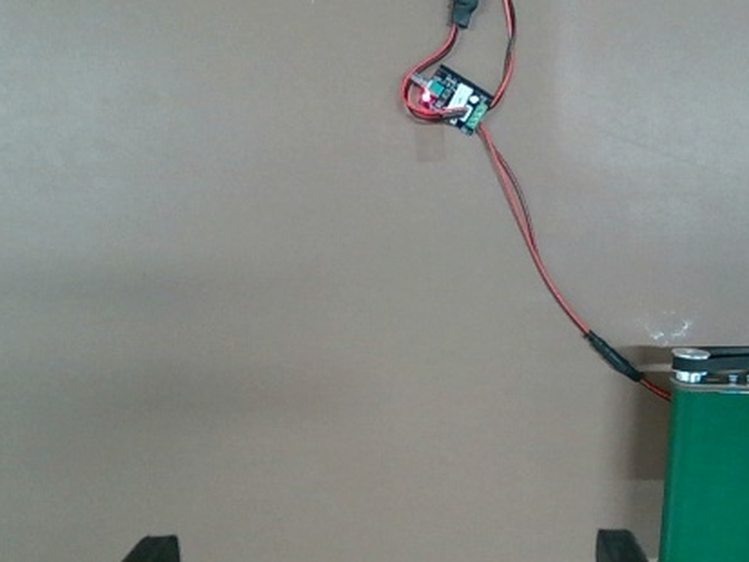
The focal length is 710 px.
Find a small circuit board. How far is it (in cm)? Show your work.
Pixel: (450, 93)
Endpoints: (427, 82), (482, 116)
Size in pixels = sqrt((482 - 427)^2 + (116 - 82)^2) = 65 px
True size ≈ 5.0 cm
Depth = focal length * true size / size in pixels = 710 * 5.0 / 65 = 54.6 cm
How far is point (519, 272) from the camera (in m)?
0.574
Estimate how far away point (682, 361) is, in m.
0.522
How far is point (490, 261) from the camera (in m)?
0.572
